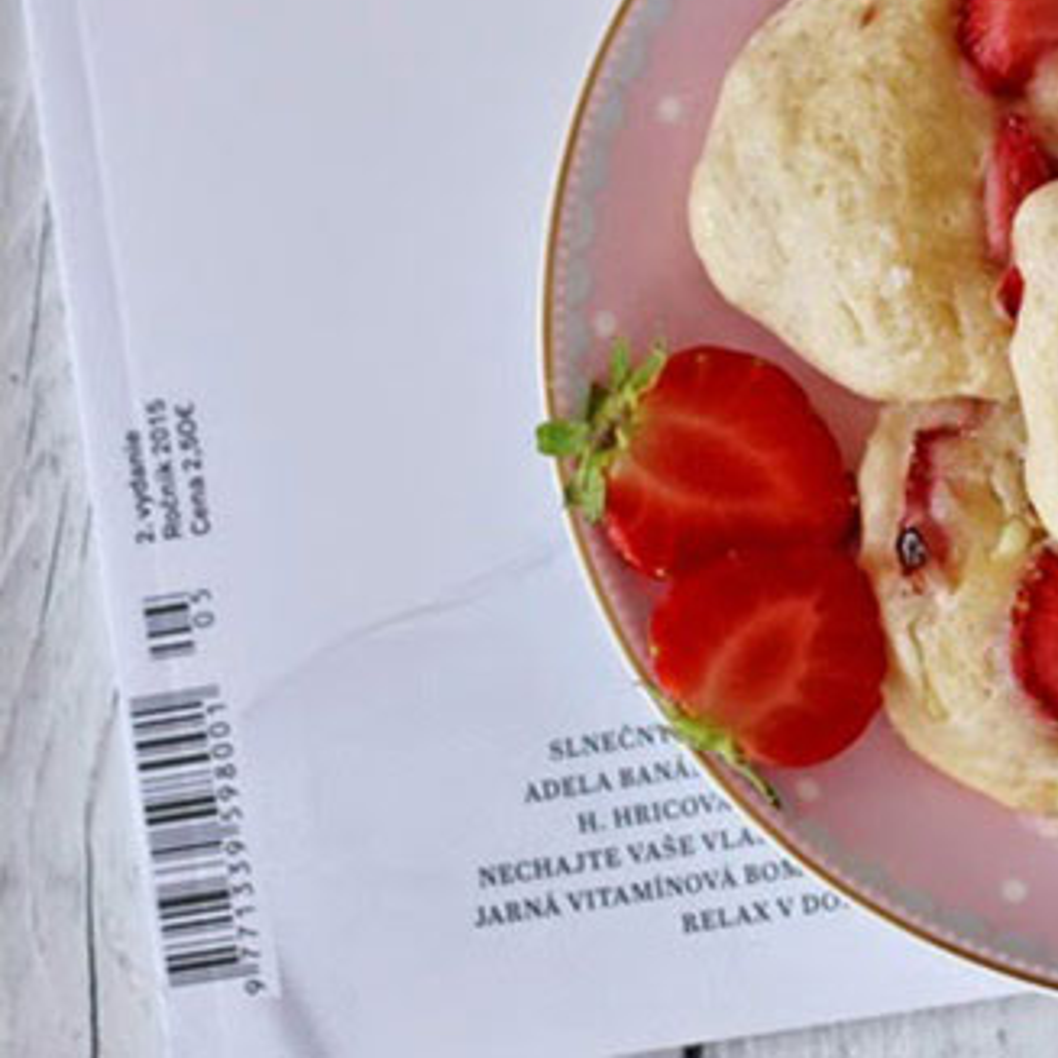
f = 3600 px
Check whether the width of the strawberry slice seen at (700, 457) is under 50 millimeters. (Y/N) Y
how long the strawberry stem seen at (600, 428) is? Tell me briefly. Roughly 20 millimeters.
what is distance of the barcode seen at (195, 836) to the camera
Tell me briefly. Around 407 millimeters.
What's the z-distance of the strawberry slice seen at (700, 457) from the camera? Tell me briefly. 379 millimeters or so.
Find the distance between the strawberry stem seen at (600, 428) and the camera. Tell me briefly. About 381 millimeters.
